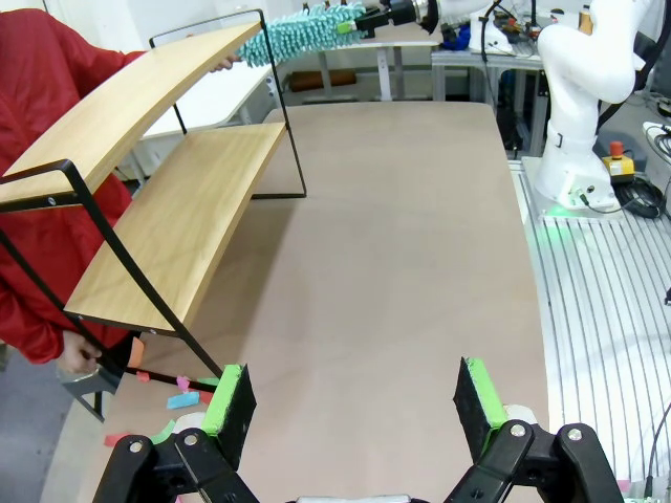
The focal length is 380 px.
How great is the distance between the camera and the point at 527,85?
2050 mm

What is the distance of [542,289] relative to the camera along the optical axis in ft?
2.187

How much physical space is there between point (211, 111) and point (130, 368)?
869mm

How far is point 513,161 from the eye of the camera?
93.5 centimetres

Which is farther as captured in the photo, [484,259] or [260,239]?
[260,239]

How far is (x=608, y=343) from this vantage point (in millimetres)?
561

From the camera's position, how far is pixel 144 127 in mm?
277

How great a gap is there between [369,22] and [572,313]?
710mm

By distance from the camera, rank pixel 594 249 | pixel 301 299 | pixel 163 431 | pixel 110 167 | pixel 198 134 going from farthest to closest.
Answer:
pixel 594 249 → pixel 198 134 → pixel 301 299 → pixel 163 431 → pixel 110 167

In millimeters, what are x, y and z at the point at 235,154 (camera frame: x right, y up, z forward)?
(-161, 159, 551)

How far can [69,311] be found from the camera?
38.4 centimetres

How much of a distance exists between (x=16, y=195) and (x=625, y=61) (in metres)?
0.891

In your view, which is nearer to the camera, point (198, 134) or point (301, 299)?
point (301, 299)

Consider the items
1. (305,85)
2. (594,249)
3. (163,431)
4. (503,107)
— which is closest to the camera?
(163,431)

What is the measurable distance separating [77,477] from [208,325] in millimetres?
1378

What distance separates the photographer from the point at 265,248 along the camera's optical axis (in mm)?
640

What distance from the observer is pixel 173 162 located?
22.50 inches

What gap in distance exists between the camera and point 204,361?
0.387 meters

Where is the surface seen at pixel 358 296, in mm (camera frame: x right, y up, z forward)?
(24, -54, 544)

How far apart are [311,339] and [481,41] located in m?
1.659

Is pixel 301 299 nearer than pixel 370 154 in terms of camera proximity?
Yes

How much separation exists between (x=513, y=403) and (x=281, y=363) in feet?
0.984

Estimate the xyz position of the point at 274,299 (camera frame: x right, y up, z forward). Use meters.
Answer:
(-0.100, -0.061, 0.562)
